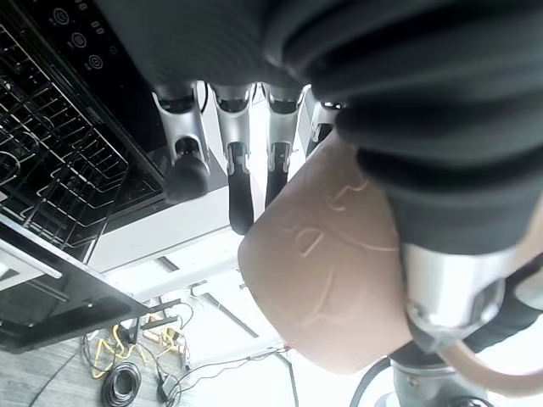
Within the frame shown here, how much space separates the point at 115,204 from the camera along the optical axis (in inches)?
18.64

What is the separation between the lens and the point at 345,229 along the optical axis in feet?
0.277

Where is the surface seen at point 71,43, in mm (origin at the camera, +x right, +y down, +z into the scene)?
(-248, -216, 323)

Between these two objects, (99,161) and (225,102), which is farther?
(99,161)

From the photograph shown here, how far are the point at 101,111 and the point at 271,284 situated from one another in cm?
41.3

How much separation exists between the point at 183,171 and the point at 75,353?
947 mm

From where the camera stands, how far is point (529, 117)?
0.133ft

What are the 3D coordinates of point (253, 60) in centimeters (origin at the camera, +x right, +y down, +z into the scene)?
(-0.5, -3.7, 6.2)

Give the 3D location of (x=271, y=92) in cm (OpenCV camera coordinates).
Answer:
(-0.1, -5.5, 11.4)

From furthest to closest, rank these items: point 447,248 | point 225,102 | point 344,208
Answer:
point 225,102
point 344,208
point 447,248

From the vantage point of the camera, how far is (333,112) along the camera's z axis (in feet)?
0.456

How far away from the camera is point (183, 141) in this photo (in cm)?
11.0

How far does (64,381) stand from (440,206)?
999mm

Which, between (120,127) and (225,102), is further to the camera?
(120,127)

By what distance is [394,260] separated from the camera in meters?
0.080

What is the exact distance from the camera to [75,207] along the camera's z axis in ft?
1.462

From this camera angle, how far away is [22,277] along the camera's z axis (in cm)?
23.6

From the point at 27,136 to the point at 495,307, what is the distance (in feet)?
1.827

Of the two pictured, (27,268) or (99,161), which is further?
(99,161)

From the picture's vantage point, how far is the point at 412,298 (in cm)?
7.6

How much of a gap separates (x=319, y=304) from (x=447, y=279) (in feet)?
0.126

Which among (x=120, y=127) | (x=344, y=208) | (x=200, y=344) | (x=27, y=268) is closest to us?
(x=344, y=208)
